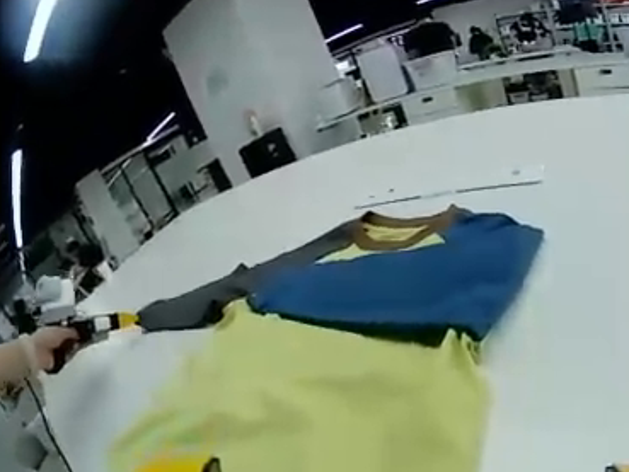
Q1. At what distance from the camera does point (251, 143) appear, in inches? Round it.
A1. 112 inches

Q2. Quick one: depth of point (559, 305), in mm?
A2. 203 millimeters

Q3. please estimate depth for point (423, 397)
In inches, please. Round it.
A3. 7 inches

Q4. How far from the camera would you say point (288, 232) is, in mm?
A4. 624 millimeters

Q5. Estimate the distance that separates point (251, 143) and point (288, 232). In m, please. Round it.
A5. 2.39 meters

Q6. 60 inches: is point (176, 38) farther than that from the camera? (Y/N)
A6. Y

